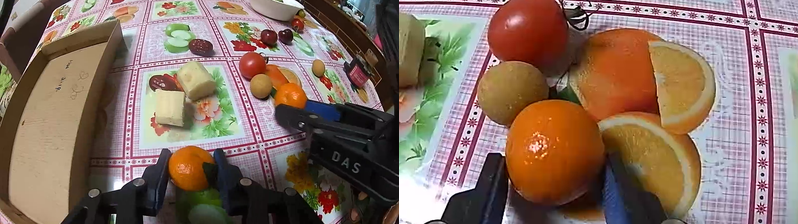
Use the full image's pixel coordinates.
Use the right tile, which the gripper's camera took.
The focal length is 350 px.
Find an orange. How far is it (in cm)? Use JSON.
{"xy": [555, 152], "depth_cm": 10.3}
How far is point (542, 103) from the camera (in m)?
0.118
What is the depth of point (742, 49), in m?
0.146
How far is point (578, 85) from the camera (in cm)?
15.0
